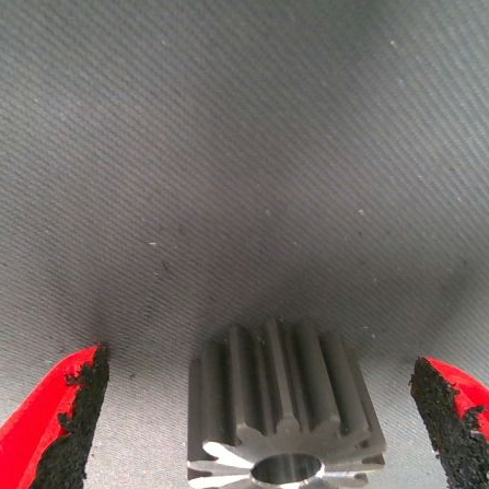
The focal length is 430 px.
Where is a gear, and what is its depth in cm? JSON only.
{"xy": [283, 427], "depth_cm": 7.5}
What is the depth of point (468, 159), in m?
0.072
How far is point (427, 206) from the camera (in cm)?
7.8
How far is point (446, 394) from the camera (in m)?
0.080
